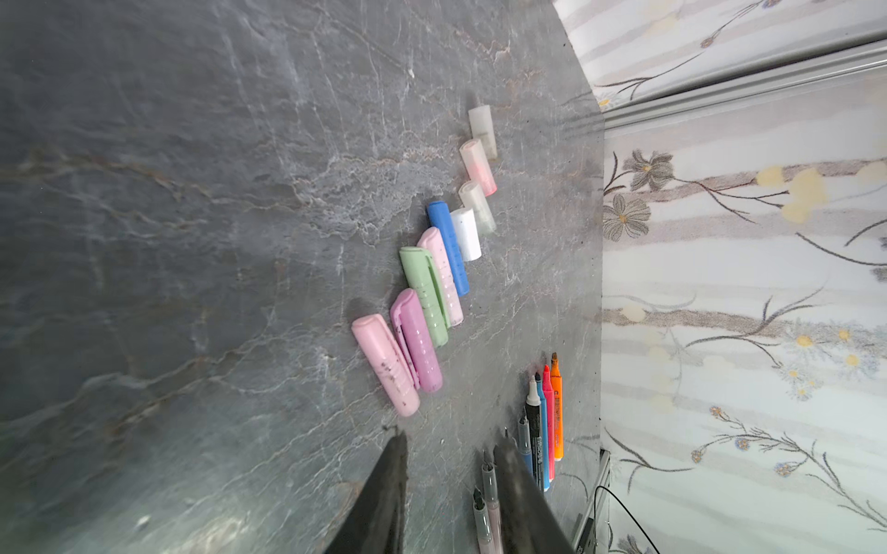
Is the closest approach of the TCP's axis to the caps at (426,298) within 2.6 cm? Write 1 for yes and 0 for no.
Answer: 1
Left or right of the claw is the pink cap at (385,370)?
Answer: Left.
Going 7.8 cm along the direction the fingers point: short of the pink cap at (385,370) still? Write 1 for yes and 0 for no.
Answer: 0
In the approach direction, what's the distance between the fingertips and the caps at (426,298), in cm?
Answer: 8.4 cm.
